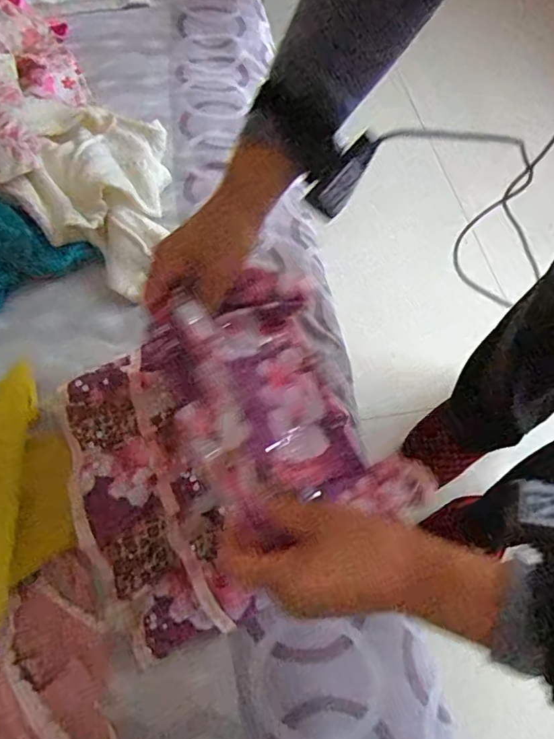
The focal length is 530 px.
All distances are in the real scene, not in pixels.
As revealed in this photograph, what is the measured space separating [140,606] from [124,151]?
486 millimetres

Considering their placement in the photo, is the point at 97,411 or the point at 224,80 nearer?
the point at 97,411

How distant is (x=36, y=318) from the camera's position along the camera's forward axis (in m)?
0.568

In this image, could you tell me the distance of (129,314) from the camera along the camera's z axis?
56.8 cm

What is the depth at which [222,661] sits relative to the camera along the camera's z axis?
41.7 centimetres

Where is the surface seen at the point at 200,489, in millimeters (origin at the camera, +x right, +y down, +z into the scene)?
(-62, 98, 436)

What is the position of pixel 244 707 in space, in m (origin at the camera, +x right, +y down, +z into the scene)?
(-0.025, 0.255, 0.405)

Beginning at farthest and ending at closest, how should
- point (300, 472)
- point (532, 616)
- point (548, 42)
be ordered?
point (548, 42) → point (300, 472) → point (532, 616)

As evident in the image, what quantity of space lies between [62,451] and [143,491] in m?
0.104

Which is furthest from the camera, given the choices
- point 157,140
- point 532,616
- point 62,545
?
point 157,140

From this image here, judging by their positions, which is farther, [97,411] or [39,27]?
[39,27]

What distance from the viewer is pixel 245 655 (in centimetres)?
41.7

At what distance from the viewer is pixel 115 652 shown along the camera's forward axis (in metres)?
0.415

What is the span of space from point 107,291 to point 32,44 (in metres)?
0.361

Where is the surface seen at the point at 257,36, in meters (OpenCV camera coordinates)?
(-0.031, -0.522, 0.832)

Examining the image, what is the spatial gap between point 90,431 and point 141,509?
0.092 meters

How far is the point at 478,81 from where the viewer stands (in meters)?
0.499

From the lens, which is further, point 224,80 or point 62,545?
point 224,80

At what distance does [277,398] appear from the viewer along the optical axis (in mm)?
417

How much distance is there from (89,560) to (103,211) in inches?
13.77

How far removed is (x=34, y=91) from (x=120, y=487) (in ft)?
1.793

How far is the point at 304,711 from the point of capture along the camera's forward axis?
402mm

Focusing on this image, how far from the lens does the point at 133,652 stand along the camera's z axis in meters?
0.417
